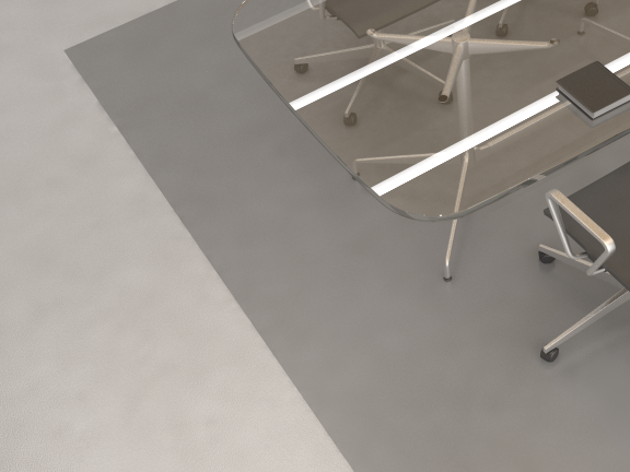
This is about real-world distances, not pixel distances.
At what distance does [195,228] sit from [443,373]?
47.1 inches

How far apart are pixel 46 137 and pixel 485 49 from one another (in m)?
2.11

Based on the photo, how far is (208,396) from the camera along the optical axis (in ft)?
10.8

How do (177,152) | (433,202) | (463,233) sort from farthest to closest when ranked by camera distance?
(177,152) > (463,233) > (433,202)

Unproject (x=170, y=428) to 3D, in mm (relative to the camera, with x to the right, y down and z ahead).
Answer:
(-480, 641, 3226)

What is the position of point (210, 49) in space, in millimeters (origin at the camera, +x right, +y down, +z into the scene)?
(-476, -854, 4573)

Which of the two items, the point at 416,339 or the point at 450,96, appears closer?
the point at 450,96

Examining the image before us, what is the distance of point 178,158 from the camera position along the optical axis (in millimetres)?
4106

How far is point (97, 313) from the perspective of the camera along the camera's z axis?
143 inches

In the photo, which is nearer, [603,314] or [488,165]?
[488,165]

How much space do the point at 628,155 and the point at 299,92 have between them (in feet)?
4.56

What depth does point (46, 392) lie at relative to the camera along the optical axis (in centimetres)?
341

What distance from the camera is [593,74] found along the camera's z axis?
2.92 metres

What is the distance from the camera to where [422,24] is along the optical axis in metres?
3.26

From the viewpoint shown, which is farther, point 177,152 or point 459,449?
point 177,152

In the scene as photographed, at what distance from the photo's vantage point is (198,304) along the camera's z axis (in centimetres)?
357

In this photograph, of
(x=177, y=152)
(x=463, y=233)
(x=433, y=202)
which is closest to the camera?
(x=433, y=202)

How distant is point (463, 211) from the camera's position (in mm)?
2681

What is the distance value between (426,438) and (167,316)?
3.56 ft

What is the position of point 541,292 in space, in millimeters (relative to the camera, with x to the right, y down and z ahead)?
(792, 196, 3338)

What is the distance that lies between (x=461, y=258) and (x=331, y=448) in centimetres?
88

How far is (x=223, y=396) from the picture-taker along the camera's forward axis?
328cm

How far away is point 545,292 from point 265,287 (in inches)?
39.7
